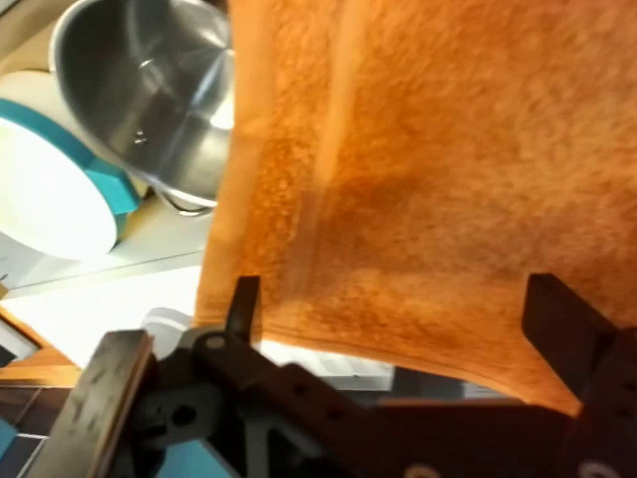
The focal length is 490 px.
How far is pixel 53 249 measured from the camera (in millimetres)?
358

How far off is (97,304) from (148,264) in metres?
0.068

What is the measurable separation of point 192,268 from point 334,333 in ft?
0.375

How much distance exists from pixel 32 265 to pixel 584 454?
1.389 feet

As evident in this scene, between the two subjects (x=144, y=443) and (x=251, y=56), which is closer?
(x=144, y=443)

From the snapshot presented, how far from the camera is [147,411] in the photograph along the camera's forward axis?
0.101m

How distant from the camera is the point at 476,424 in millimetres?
91

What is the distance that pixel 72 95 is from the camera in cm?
24.2

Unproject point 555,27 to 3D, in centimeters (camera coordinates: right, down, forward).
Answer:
(6.9, -6.2, 14.2)

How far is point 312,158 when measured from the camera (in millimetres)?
177

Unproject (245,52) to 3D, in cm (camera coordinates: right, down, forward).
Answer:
(-2.4, -6.2, 16.2)

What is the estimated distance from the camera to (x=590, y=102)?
5.76 inches

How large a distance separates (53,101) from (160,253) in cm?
10.8

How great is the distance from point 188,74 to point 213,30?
0.030 meters

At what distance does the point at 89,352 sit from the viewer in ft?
1.299

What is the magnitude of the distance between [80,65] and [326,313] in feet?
0.559

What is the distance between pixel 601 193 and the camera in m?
0.154

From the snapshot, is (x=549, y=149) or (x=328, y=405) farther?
(x=549, y=149)

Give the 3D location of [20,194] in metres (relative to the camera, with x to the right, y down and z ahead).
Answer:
(-0.211, -0.031, 0.342)

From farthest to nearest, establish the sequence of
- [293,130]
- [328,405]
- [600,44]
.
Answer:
[293,130]
[600,44]
[328,405]

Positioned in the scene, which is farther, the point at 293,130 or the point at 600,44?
the point at 293,130

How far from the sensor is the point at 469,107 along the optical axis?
159mm

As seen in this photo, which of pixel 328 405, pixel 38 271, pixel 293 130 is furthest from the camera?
pixel 38 271
